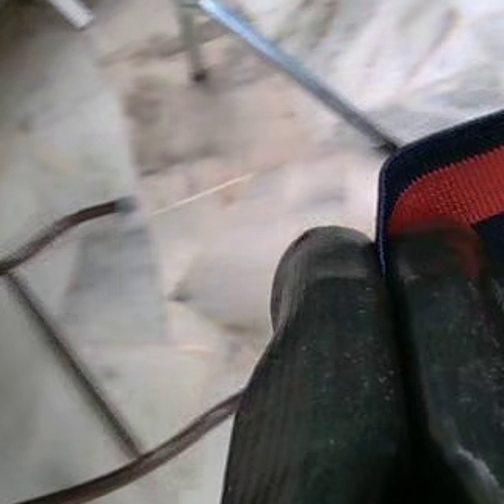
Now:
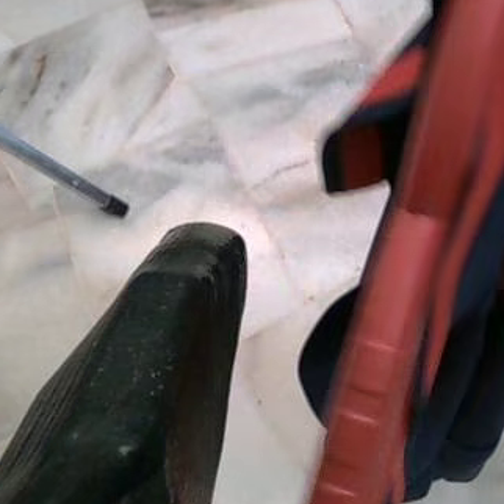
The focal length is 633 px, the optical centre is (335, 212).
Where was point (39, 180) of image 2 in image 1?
[322, 118]
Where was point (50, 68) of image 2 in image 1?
[339, 12]
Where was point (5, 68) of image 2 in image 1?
[298, 13]
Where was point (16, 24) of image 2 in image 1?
out of view
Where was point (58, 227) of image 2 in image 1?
[335, 163]
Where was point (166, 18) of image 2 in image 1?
out of view
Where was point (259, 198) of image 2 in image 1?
out of view
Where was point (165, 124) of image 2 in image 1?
[444, 67]
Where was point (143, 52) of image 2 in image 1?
out of view
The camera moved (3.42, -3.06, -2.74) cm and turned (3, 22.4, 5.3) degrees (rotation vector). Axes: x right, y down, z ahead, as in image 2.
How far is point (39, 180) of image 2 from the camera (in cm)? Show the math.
In image 1: (322, 118)
Lens distortion: small
Corrected for the turn = (322, 118) rotated by (-3, -22.4, -5.3) degrees = (52, 159)
Disparity in y = 159 - 180 = -21 px
Pixels from centre = 159 - 212 = -53 px
Depth = (focal length * move down - pixels from centre * move ahead) / disparity = (633 * (-3.06) - (-53) * (-2.74)) / (-21) = (-1936.98 - 145.22) / (-21) = -2082.2 / (-21) = 99.2 cm
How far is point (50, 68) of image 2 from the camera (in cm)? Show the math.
In image 1: (339, 12)
Lens distortion: small
Corrected for the turn = (339, 12) rotated by (-3, -22.4, -5.3) degrees = (62, 46)
Disparity in y = 46 - 68 = -22 px
Pixels from centre = 46 - 212 = -166 px
Depth = (focal length * move down - pixels from centre * move ahead) / disparity = (633 * (-3.06) - (-166) * (-2.74)) / (-22) = (-1936.98 - 454.84) / (-22) = -2391.82 / (-22) = 108.7 cm
